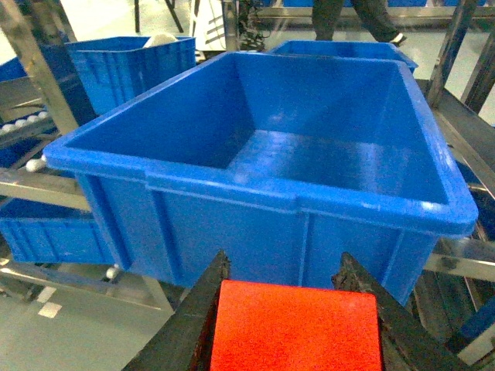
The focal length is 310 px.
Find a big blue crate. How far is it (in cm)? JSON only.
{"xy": [263, 148], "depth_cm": 65.5}
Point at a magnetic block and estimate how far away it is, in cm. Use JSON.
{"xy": [298, 328], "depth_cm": 6.4}
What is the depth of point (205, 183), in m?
0.227
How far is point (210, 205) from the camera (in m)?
0.250
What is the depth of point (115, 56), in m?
0.712
